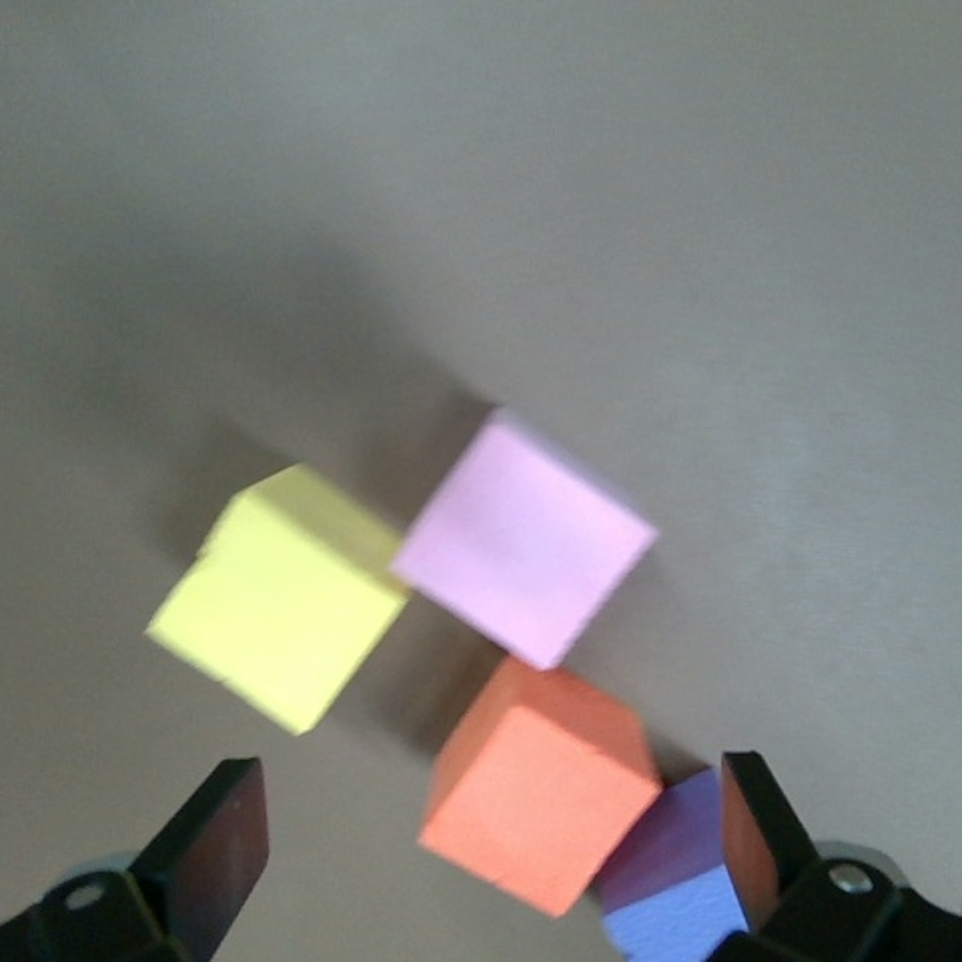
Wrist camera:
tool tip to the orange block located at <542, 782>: 10.9 cm
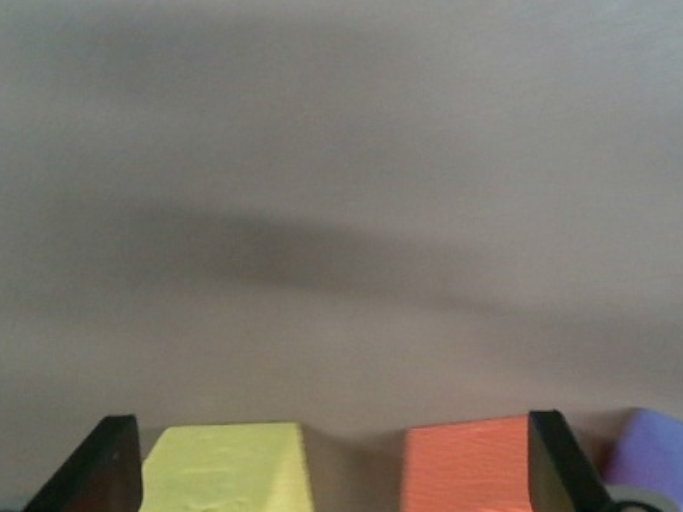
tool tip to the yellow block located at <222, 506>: 12.0 cm
